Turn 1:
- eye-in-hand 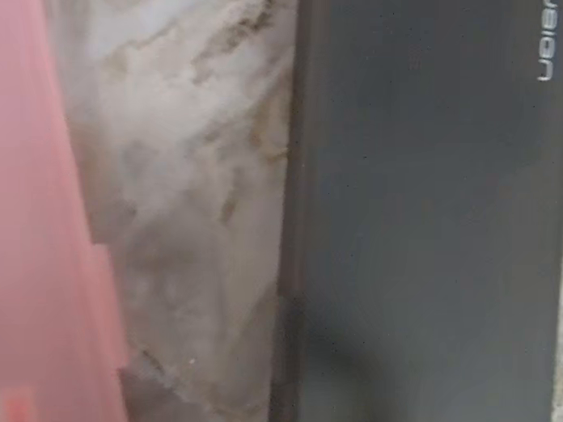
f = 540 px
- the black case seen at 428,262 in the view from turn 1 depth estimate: 12 cm
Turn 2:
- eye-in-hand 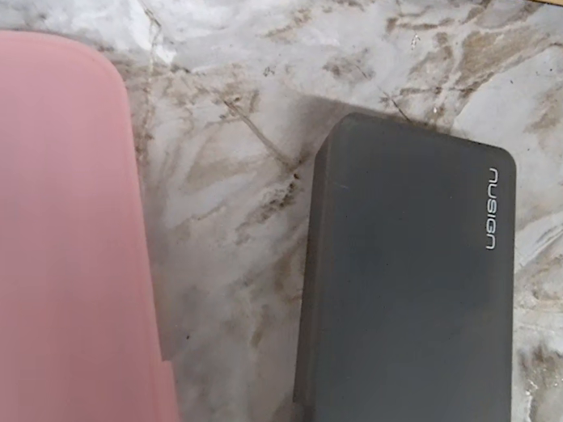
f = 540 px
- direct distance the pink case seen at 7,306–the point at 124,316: 3 cm
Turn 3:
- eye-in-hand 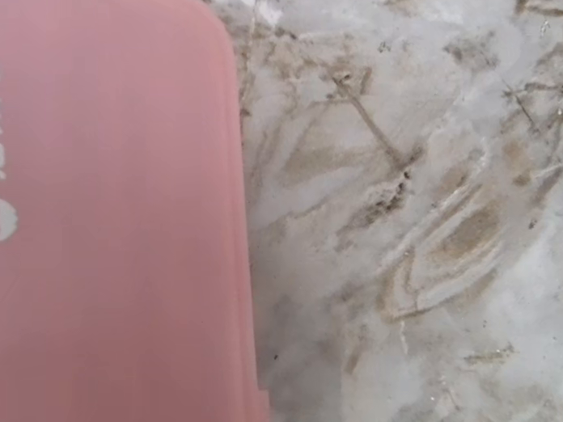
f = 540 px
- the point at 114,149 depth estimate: 12 cm
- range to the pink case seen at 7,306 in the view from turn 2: 15 cm
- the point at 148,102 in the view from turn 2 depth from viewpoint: 19 cm
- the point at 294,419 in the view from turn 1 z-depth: 11 cm
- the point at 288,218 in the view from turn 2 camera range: 19 cm
